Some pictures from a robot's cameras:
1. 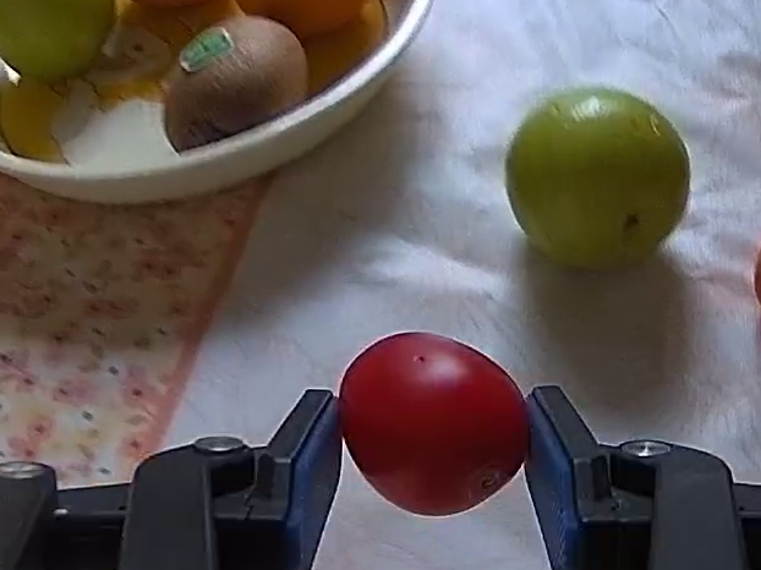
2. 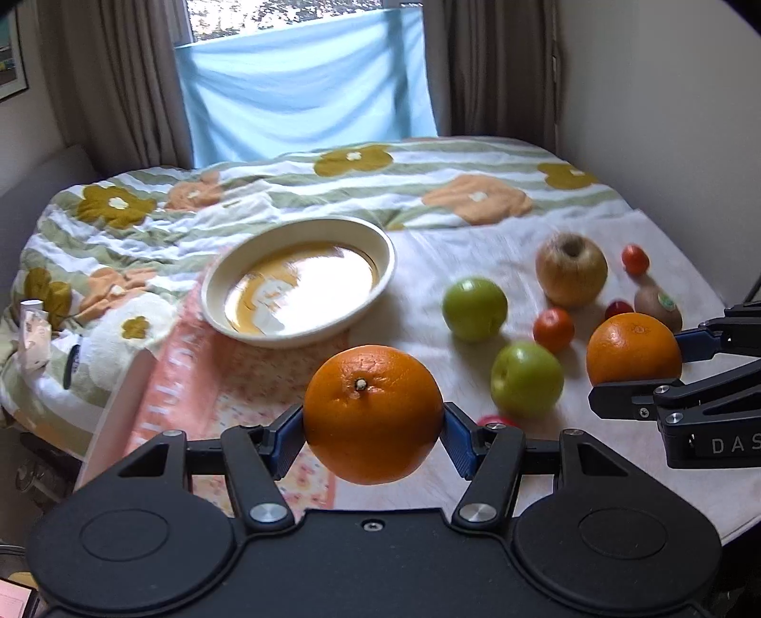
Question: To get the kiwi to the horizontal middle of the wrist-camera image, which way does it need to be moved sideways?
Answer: left

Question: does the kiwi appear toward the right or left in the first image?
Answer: left

